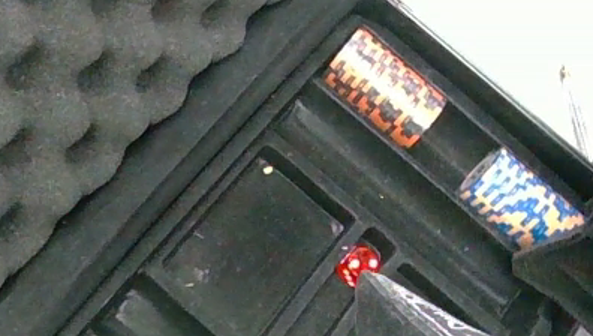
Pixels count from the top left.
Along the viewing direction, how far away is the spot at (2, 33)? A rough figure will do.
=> About 24 centimetres
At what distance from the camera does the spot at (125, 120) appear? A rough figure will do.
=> About 30 centimetres
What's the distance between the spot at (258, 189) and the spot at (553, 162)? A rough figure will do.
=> About 17 centimetres
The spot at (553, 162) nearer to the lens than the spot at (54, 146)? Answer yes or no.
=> No
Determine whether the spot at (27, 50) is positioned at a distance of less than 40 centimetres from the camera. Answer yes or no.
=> Yes
